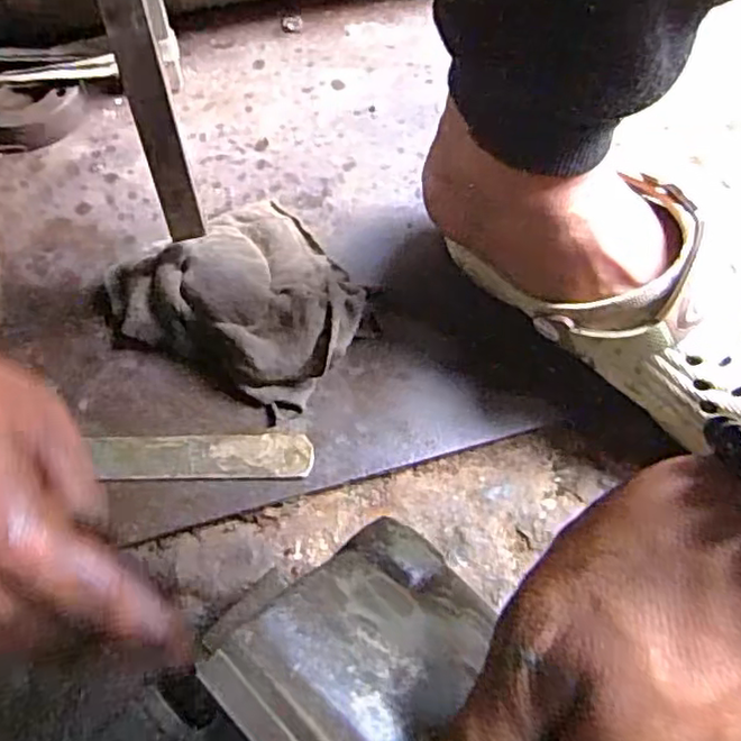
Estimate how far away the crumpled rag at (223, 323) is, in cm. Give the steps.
Edge pixels: (131, 261), (304, 412)
True size ≈ 12.6 cm
Size in the image = √((304 − 131)² + (412 − 261)²) = 230 px
Focal length ≈ 710 px
Depth = focal length × true size ÷ size in the image = 710 × 12.6 ÷ 230 = 38.9 cm
